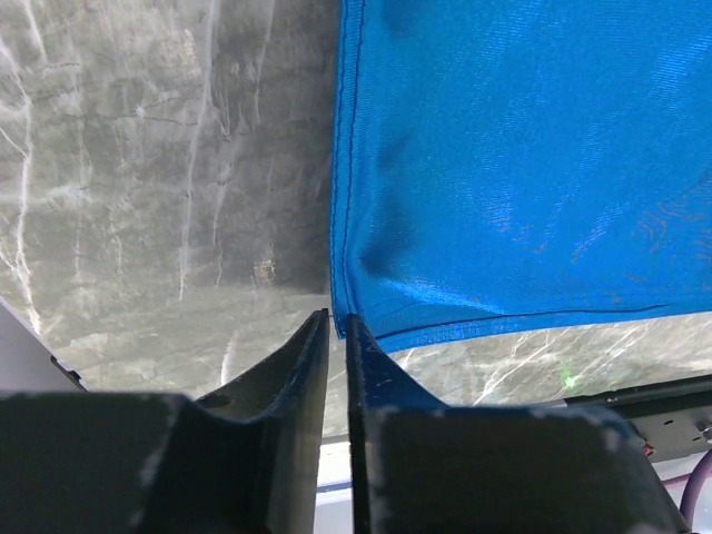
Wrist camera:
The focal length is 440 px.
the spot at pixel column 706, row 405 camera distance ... 0.270 m
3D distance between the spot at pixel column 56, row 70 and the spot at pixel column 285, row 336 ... 0.115 m
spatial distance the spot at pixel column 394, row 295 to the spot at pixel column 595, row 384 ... 0.161 m
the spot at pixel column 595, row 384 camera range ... 0.248 m
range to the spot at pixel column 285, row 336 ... 0.178 m
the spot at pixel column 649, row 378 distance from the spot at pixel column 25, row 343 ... 0.312 m
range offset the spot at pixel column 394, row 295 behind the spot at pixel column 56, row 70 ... 0.065 m
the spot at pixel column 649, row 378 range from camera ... 0.253 m
